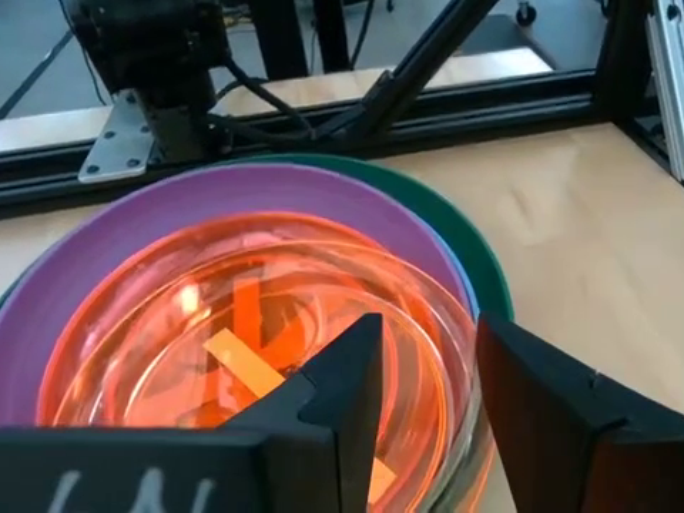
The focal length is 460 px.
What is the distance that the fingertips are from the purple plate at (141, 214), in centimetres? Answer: Approx. 18.1 centimetres.
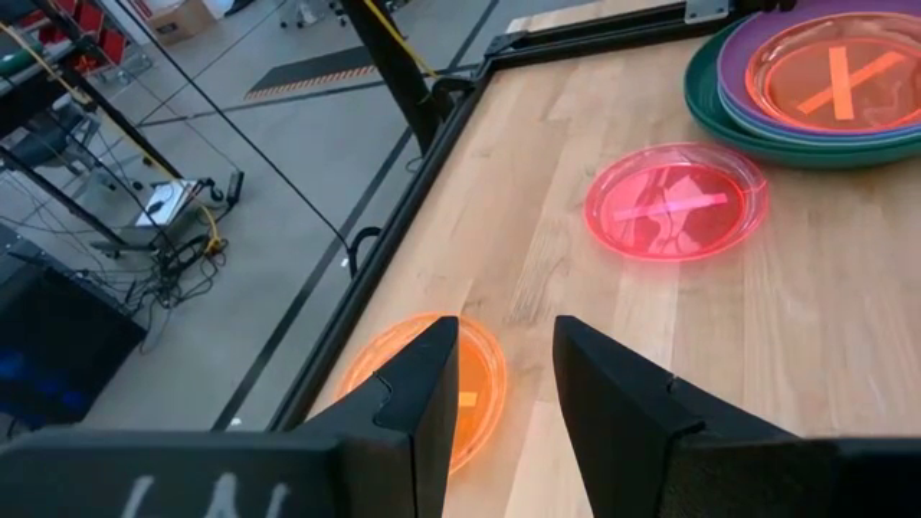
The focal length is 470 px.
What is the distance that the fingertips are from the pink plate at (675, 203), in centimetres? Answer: Approx. 39.3 centimetres.
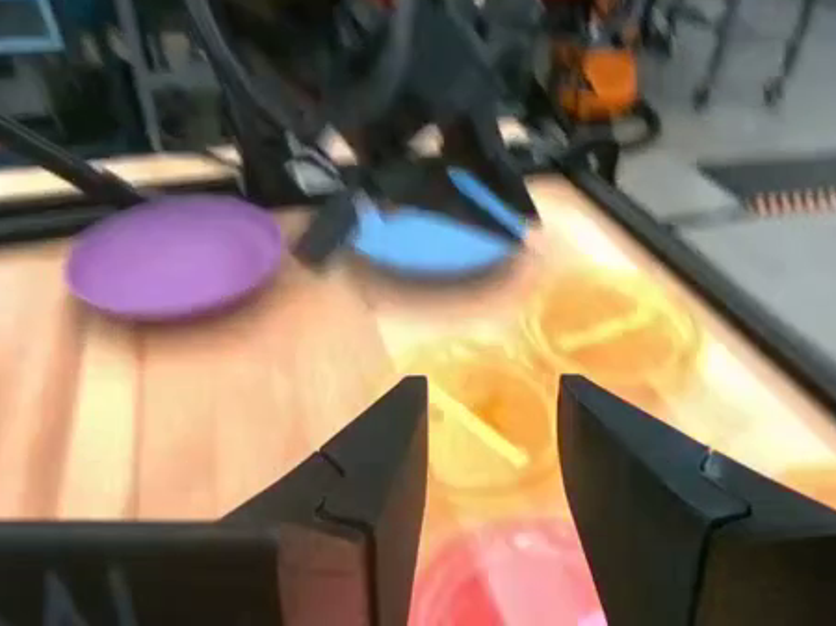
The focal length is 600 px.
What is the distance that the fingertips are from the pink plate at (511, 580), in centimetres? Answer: Approx. 25.3 centimetres.
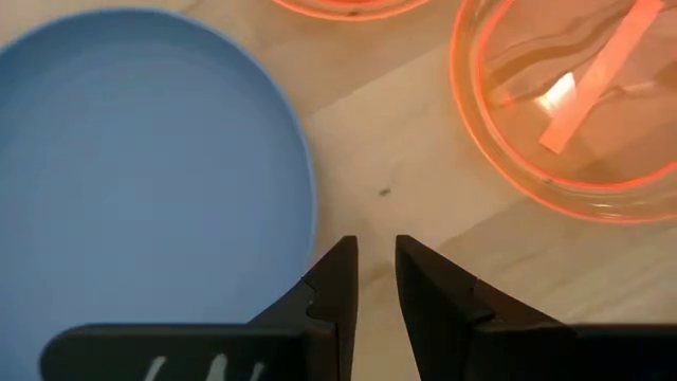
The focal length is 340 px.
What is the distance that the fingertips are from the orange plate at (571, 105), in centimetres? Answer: Approx. 15.2 centimetres.
